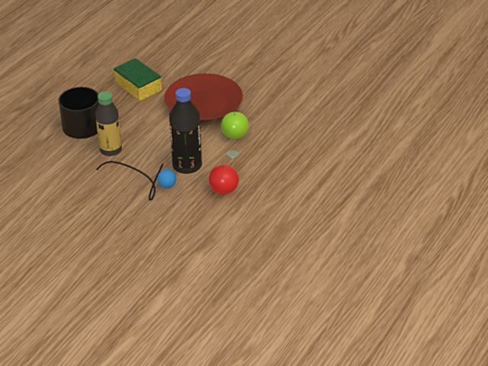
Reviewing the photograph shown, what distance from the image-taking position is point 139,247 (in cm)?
232.0

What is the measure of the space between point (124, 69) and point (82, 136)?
0.732ft

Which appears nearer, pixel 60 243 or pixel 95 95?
pixel 60 243

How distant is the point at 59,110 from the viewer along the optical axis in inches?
101.40

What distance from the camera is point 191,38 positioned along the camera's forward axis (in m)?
2.882

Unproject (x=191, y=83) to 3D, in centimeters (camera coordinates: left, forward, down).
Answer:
(12.0, 271.4, -22.9)

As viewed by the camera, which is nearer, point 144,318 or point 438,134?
point 144,318

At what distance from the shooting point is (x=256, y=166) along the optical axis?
250.5 cm

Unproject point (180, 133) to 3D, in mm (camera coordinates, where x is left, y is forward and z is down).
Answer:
(131, 2422, -101)

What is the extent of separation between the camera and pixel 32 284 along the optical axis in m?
2.245

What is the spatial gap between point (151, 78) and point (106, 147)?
242 millimetres

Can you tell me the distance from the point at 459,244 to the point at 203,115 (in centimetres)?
66.4

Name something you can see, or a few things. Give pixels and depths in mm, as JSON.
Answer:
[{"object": "sponge", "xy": [137, 78], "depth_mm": 2684}, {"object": "mug", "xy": [78, 112], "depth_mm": 2538}]

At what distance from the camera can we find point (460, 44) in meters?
2.847

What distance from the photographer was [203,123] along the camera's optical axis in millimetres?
2621

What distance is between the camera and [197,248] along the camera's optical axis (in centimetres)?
231.5

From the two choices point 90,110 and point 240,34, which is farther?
point 240,34

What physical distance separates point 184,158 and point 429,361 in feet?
2.275
